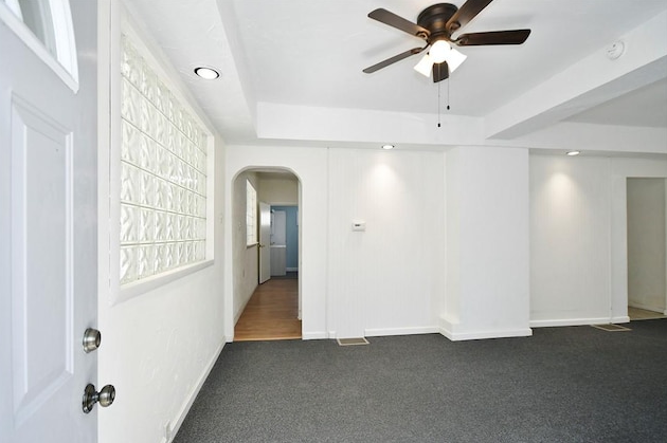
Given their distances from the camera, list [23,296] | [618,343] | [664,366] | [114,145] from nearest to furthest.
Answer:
1. [23,296]
2. [114,145]
3. [664,366]
4. [618,343]

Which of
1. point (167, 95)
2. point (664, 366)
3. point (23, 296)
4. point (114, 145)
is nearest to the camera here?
point (23, 296)

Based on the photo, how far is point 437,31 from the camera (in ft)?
6.14

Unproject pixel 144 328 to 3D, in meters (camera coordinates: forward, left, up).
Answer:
(1.61, 0.94, -0.53)

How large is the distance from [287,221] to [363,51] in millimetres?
7804

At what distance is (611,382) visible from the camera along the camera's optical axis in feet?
8.99

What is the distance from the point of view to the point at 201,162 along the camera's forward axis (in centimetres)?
286

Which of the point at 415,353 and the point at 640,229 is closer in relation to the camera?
the point at 415,353

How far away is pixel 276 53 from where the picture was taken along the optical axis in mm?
2393

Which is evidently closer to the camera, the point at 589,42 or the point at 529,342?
the point at 589,42

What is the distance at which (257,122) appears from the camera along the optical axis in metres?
3.35

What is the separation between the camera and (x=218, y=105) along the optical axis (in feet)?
8.46

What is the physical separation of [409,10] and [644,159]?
4800mm

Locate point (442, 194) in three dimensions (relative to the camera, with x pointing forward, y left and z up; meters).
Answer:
(4.11, -1.37, 0.35)

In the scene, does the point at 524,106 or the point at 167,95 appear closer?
the point at 167,95

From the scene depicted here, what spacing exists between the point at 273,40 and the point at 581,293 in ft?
16.2

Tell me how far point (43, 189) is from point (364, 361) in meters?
2.99

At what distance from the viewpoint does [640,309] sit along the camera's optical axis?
16.9 feet

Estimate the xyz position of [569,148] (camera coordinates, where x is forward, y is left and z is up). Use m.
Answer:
(3.97, -2.88, 0.89)

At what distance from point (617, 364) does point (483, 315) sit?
1223 millimetres

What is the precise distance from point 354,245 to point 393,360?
1.35 m

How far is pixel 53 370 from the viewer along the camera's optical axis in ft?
2.46

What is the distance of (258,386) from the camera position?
263 cm
